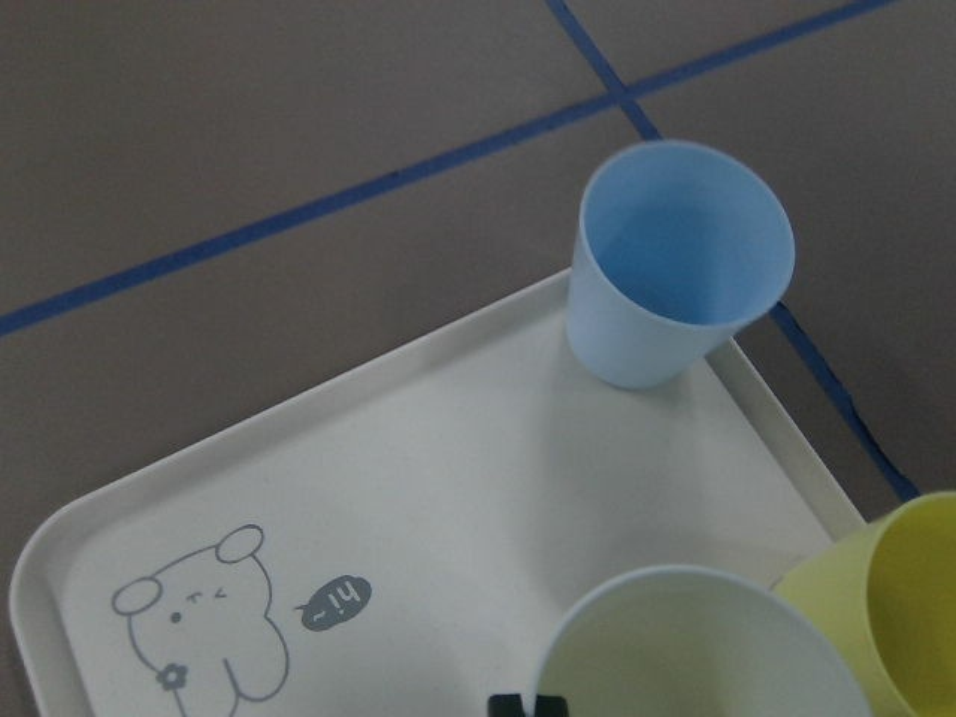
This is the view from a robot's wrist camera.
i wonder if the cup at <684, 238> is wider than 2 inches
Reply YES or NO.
YES
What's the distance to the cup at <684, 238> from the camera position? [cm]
29.0 centimetres, roughly.
